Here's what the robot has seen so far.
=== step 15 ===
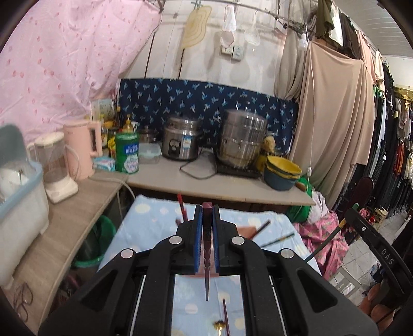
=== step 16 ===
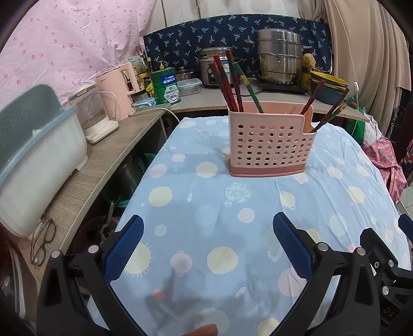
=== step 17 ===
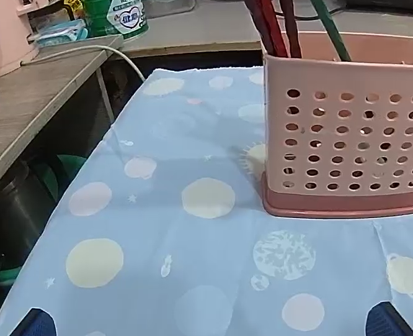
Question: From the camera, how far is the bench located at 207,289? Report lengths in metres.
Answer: 0.277 m

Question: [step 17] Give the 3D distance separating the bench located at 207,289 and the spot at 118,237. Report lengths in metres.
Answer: 0.097 m

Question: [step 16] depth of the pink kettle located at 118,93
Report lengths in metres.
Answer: 0.550 m

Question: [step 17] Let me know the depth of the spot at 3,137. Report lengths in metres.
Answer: 0.426 m

